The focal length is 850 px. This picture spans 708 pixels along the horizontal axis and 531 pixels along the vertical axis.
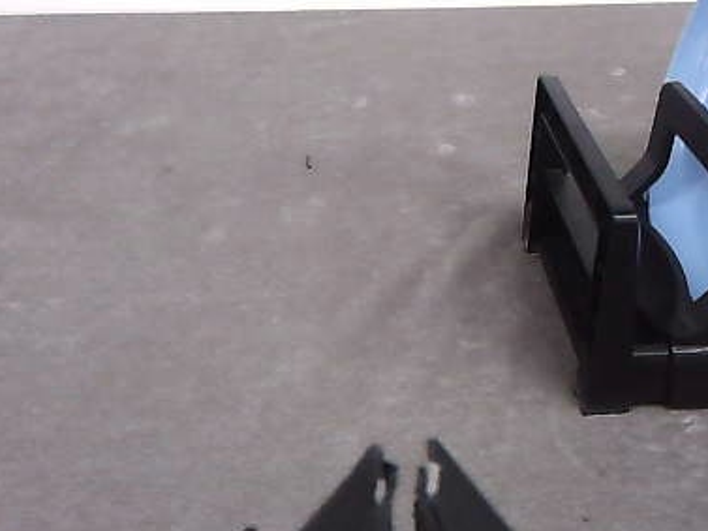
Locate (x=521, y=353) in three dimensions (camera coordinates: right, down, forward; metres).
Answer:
(0.070, 0.037, 0.353)

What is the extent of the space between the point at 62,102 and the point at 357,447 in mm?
391

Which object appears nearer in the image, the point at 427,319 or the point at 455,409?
the point at 455,409

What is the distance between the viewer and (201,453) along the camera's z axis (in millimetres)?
312

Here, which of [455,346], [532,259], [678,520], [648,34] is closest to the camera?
[678,520]

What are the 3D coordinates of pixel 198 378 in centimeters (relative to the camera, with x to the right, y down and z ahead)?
(-6.2, 4.5, 34.7)

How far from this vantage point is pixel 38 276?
413 mm

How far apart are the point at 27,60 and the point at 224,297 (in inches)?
14.70

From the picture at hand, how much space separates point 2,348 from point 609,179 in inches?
10.06

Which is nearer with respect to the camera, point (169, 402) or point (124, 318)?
point (169, 402)

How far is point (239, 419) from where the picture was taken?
0.325 metres

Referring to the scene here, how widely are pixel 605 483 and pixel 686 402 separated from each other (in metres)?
0.052

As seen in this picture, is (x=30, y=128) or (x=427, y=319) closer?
(x=427, y=319)

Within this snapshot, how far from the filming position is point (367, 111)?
56.6cm

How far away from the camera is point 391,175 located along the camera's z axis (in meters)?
0.490

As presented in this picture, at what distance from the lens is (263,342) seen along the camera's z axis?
1.198 feet

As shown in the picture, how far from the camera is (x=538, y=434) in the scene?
0.312m

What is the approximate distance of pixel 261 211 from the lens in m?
0.460

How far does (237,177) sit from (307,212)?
60mm

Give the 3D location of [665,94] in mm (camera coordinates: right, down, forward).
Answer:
(139, -76, 374)

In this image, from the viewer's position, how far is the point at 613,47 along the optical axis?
641 millimetres

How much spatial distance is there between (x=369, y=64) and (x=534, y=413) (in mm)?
383

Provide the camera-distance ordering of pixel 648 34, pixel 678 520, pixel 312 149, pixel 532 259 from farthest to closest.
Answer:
pixel 648 34 > pixel 312 149 > pixel 532 259 > pixel 678 520
